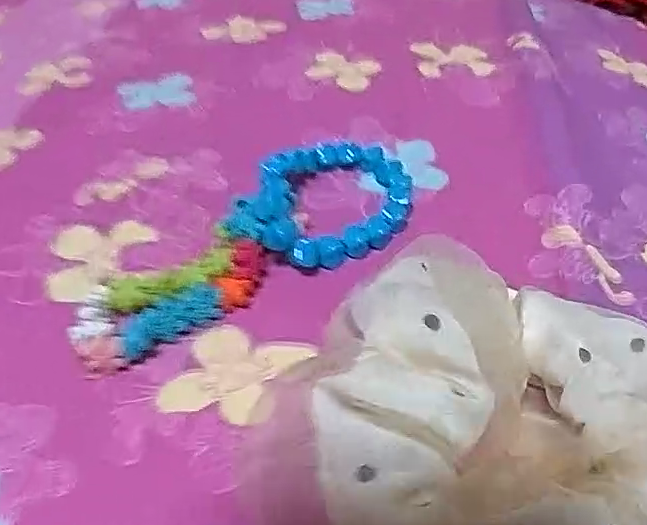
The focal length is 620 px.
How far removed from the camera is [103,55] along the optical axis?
1.095 ft

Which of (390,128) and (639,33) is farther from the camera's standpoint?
(639,33)

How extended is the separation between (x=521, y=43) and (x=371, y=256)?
183 mm

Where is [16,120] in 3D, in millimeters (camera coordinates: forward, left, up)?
(288, 157, 82)

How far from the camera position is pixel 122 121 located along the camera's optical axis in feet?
0.903

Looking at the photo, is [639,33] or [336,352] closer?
[336,352]

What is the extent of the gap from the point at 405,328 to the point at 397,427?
24 millimetres

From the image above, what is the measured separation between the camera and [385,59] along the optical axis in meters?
0.313

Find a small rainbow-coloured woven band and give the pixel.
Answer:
(168, 305)

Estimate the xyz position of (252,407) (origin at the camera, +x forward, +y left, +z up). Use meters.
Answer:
(0.165, 0.020, -0.039)

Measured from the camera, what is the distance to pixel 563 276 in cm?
20.0

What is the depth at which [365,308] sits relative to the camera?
0.149 m

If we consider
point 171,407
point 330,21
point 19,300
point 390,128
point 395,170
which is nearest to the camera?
point 171,407

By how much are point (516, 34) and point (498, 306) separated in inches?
10.02

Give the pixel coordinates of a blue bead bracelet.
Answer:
[348, 205]

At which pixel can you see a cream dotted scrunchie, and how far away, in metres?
(518, 445), 0.128 metres

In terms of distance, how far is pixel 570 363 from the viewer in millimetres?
138

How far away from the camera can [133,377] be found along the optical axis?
173 mm

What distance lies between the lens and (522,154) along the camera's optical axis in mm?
252

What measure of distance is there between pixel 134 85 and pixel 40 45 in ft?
0.385
